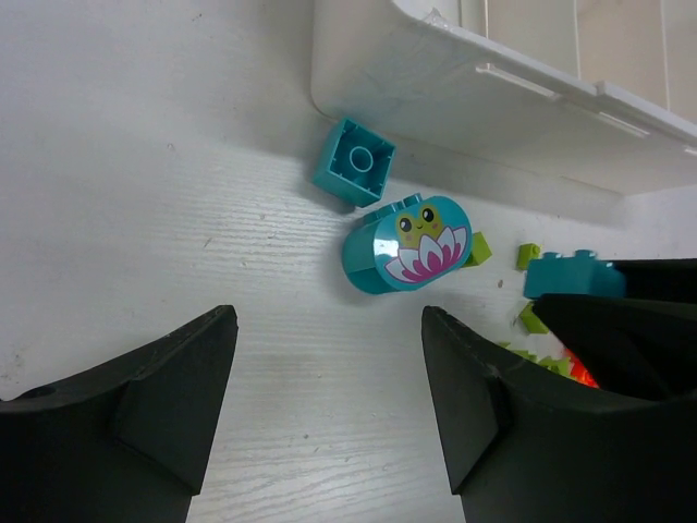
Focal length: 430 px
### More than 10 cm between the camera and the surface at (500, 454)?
nope

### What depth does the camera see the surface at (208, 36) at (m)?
That's 0.199 m.

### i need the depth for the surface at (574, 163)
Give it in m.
I'd say 0.266 m.

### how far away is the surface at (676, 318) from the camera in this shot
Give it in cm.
Looks like 14.6 cm.

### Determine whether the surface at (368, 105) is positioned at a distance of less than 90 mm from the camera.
nope

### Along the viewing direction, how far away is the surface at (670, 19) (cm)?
It's roughly 31.1 cm from the lens.

